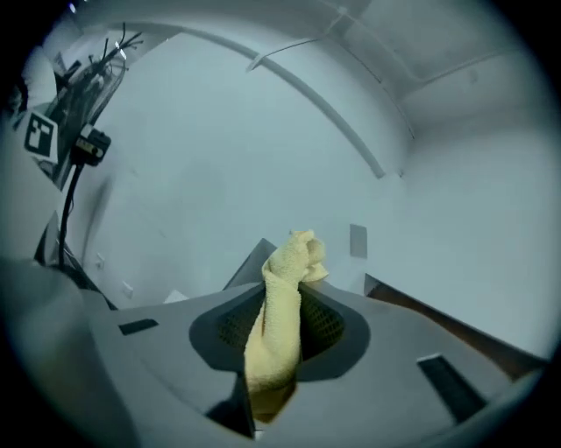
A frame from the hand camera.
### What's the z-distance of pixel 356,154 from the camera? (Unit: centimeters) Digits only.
82.5

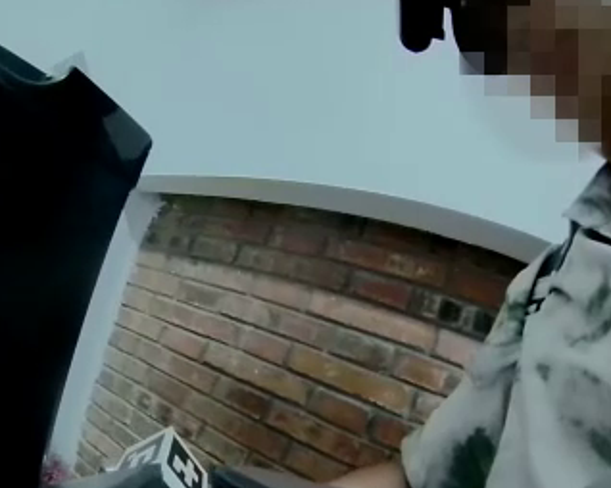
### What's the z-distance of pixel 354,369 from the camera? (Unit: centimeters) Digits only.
51.1

